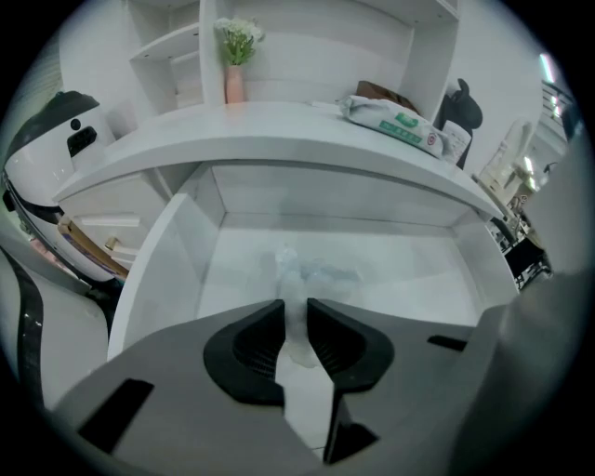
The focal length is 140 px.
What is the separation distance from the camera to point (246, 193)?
0.566 feet

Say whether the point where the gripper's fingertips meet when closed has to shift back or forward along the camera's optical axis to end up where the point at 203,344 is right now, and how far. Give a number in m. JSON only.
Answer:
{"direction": "back", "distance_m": 0.064}

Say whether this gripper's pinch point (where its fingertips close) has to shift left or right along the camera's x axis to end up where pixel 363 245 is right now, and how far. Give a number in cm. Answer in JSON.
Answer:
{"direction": "right", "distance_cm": 8.8}

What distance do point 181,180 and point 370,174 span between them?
0.707 feet

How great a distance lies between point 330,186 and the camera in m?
0.17

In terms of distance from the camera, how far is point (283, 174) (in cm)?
15.2

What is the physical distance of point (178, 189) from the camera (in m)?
0.12

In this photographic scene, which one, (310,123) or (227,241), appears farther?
(227,241)

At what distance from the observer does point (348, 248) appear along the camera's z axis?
0.597 feet

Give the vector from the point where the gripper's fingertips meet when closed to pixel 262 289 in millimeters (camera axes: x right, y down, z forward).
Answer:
(-44, 5, 33)

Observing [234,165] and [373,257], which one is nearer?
[234,165]

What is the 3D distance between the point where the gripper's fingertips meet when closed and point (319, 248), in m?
0.08

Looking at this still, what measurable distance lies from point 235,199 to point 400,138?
0.25 m

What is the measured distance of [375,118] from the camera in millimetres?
136

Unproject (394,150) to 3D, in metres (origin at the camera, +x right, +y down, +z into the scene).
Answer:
(0.103, -0.090, 0.115)

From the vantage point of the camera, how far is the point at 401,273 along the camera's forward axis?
165 mm

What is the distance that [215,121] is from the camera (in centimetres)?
11.3

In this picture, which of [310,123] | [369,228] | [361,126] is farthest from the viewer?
[369,228]

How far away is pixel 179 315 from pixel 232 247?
0.10 meters

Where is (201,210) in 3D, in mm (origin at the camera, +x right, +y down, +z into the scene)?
(-102, -27, 133)

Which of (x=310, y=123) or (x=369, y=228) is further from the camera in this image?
(x=369, y=228)

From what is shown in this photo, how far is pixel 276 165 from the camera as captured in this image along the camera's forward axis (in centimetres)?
14.4

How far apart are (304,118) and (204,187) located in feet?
0.46

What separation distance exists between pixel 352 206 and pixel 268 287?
0.15 metres

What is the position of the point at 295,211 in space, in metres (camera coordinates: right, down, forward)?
(-0.001, -0.035, 0.198)

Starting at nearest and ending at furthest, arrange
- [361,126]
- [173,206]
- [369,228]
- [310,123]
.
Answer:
1. [173,206]
2. [310,123]
3. [361,126]
4. [369,228]

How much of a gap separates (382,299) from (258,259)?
15.7cm
